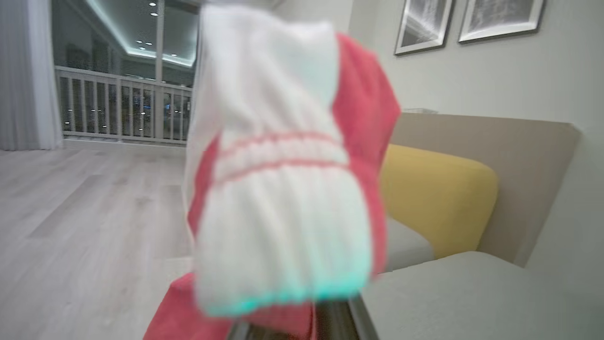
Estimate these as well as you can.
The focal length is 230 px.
Query: Where along the depth axis is point (x=148, y=189), counting from the camera?
1) 111 cm
2) 201 cm
3) 62 cm
Result: 2
Query: What distance is point (x=162, y=254) from the camera at?
1) 330 cm
2) 116 cm
3) 196 cm
Result: 2
Query: Which is at less depth: point (x=111, y=34) or point (x=510, y=71)?
1) point (x=510, y=71)
2) point (x=111, y=34)
Result: 1
Query: Which is further off, point (x=121, y=271) or point (x=138, y=20)?
1) point (x=138, y=20)
2) point (x=121, y=271)
Result: 1
